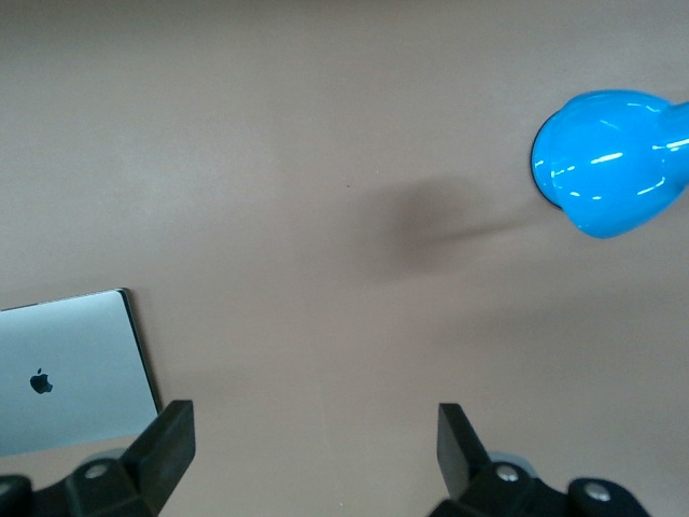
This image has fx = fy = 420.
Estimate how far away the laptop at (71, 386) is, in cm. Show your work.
True size: about 21.4 cm
Edges: (56, 300), (82, 443)
Apparent size = sqrt((82 - 56)^2 + (443 - 300)^2) = 145 px
Depth = focal length * true size / apparent size = 420 * 21.4 / 145 = 62.0 cm
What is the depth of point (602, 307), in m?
0.568
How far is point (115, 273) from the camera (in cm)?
57.2
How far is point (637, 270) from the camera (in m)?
0.560
